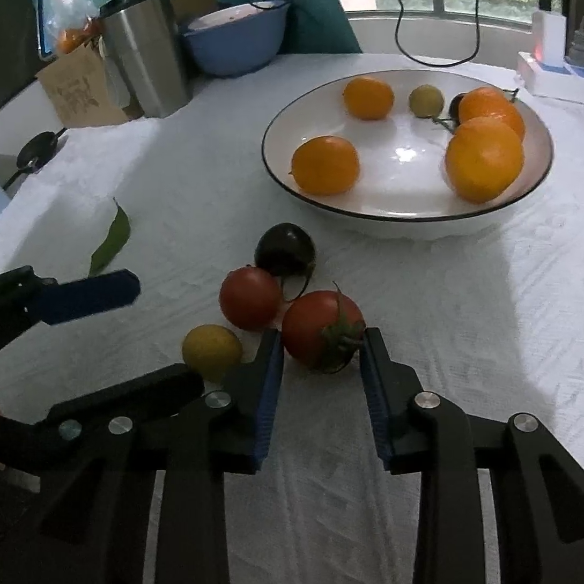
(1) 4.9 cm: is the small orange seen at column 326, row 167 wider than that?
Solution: no
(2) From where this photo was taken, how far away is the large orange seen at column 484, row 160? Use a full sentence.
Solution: The range from the camera to the large orange seen at column 484, row 160 is 13.3 cm.
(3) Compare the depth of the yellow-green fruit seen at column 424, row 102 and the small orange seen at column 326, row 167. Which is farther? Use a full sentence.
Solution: In terms of distance to the camera, between the yellow-green fruit seen at column 424, row 102 and the small orange seen at column 326, row 167 the larger belongs to the yellow-green fruit.
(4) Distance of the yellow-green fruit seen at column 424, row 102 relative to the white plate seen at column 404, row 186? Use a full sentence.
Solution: A straight line from the white plate seen at column 404, row 186 to the yellow-green fruit seen at column 424, row 102 would be 8.2 cm long.
